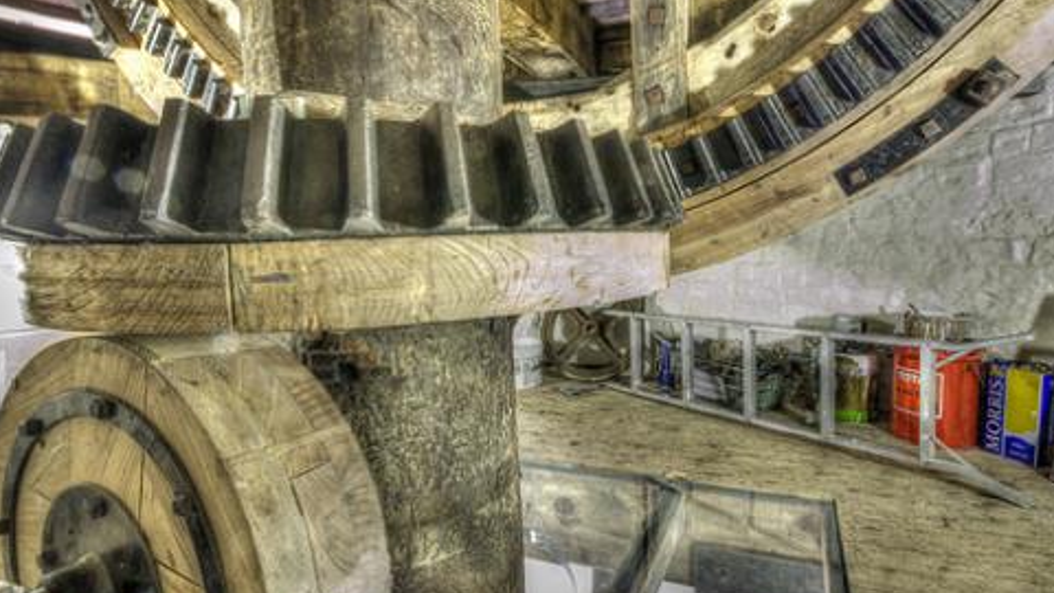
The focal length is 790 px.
- Does a 0.47 m opening suffice to grasp the red plastic container across its width? True or false?
= True.
- What is the depth value of the red plastic container? (Unit: meters) Leave out the unit.
= 2.62
